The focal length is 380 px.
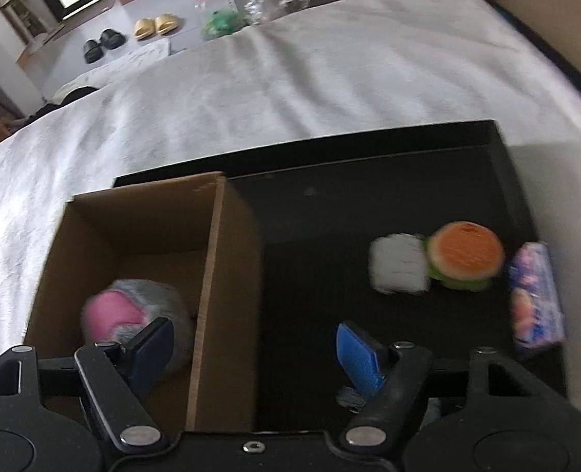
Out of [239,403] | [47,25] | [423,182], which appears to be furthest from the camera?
[47,25]

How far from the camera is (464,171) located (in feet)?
1.054

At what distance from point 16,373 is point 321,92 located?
16.85 inches

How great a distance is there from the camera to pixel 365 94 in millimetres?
412

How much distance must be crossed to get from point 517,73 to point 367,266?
1.011 feet

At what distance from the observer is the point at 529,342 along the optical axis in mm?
214

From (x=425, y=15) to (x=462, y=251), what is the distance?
39.3 cm

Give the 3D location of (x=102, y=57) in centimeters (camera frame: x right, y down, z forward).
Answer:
(-95.4, -93.4, 166.1)

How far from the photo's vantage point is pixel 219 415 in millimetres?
204

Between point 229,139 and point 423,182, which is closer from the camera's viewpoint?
point 423,182

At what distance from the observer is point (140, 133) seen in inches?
19.05

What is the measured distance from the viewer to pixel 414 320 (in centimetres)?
26.9

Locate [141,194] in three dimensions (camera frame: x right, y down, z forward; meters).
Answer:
(-0.113, -0.032, 0.274)

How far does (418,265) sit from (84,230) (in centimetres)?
27.7

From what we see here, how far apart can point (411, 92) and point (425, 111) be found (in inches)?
1.34

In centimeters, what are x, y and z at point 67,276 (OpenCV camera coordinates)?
(-18.6, 3.5, 28.1)

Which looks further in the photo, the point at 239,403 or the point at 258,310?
the point at 258,310

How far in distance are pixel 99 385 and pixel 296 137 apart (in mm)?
365

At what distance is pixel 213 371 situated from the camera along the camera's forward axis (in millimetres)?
207

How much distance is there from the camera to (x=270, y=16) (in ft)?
4.015

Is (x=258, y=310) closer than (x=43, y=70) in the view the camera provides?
Yes

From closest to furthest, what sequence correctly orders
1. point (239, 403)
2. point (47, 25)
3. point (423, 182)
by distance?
point (239, 403) < point (423, 182) < point (47, 25)

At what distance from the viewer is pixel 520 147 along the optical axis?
32.3cm
